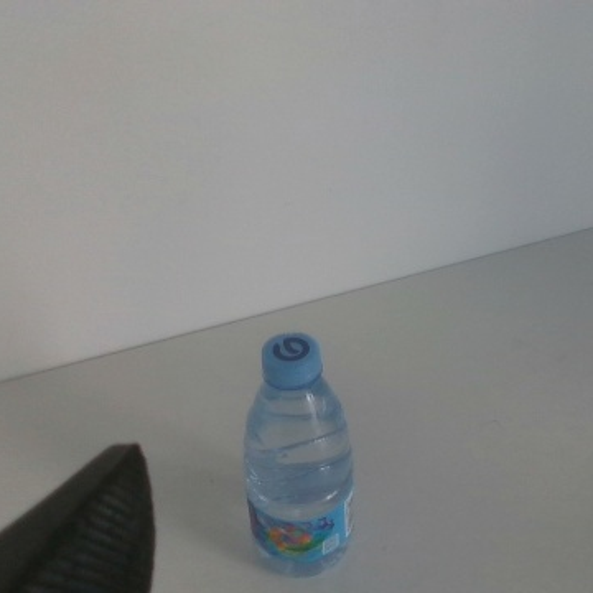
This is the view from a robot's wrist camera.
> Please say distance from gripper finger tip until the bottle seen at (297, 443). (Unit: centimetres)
Close to 29.2 cm.
